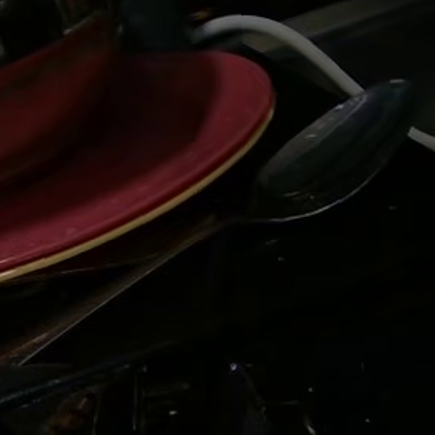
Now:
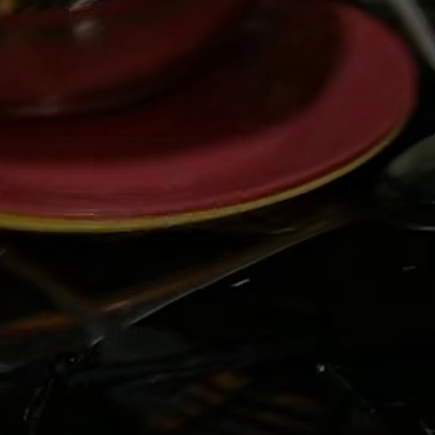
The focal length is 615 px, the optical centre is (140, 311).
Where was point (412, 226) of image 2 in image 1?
[282, 219]
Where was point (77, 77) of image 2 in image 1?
out of view
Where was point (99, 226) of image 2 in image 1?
out of view
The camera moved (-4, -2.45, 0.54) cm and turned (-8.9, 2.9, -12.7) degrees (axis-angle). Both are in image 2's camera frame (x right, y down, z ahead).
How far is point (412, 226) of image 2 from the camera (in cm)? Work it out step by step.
Same point in image 1: (282, 219)
Lens distortion: small
With the camera's turn undone = (282, 219) rotated by (8.9, -2.9, 12.7) degrees = (281, 152)
Disparity in x = 281 - 412 = -131 px
Pixels from centre = 281 - 140 = 141 px
Depth = (focal length * move right - pixels from centre * move ahead) / disparity = (615 * (-4) - 141 * 0.54) / (-131) = (-2460 - 76.14) / (-131) = -2536.14 / (-131) = 19.4 cm
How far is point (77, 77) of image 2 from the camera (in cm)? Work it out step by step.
Same point in image 1: out of view, so can't triangulate
Estimated depth ~ 20.0 cm
